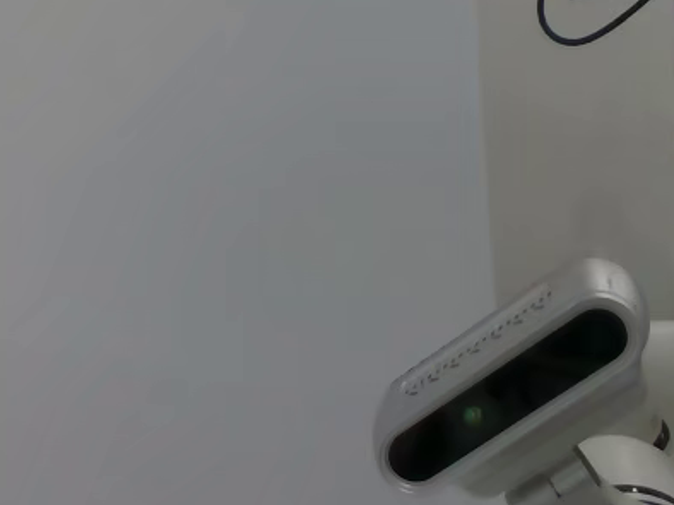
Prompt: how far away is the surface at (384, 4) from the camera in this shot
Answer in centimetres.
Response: Close to 76.2 centimetres.

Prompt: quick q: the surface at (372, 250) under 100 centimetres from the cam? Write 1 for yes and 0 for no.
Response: 1

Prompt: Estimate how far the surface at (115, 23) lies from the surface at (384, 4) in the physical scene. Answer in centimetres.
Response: Close to 19.7 centimetres.

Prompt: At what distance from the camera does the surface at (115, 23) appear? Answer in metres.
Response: Approximately 0.767 metres.

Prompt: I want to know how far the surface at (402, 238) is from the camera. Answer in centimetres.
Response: Around 74.8 centimetres.

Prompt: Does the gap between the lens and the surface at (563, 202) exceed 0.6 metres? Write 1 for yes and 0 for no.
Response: 1

